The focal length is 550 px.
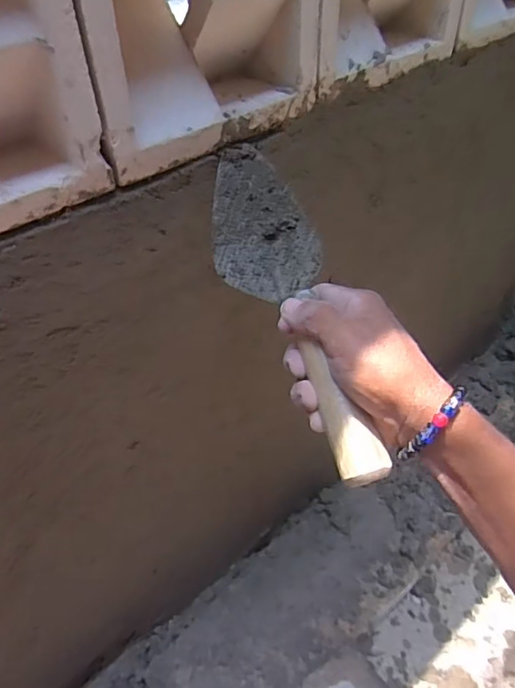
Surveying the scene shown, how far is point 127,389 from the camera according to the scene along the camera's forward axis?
0.487m

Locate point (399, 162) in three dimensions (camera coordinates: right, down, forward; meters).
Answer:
(0.152, -0.195, 0.589)

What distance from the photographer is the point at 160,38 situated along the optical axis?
40.3cm

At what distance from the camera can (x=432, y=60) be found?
21.50 inches

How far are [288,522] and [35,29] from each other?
28.04 inches

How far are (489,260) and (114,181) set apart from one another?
71.5cm

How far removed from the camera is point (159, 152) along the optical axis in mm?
398

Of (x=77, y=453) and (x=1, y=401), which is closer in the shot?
(x=1, y=401)

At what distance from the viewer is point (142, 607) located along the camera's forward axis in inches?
26.91

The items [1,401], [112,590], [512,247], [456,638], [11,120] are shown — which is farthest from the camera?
[512,247]

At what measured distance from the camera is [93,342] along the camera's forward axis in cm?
43.6

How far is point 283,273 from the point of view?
424 mm

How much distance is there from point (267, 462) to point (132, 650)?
0.296 metres

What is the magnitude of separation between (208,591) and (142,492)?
29.2cm

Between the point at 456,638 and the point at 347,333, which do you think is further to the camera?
the point at 456,638

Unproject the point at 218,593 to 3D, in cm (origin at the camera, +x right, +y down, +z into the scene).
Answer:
(-5.4, 34.7, 76.2)

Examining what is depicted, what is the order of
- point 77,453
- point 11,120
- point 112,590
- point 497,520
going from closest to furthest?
point 497,520 < point 11,120 < point 77,453 < point 112,590

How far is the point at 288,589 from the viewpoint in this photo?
2.447ft

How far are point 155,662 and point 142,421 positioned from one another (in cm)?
37.3

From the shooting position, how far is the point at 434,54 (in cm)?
54.3

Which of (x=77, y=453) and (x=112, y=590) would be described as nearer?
(x=77, y=453)

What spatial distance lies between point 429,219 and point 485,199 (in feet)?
0.487

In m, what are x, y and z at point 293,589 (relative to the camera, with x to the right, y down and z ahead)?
(0.049, 0.333, 0.744)
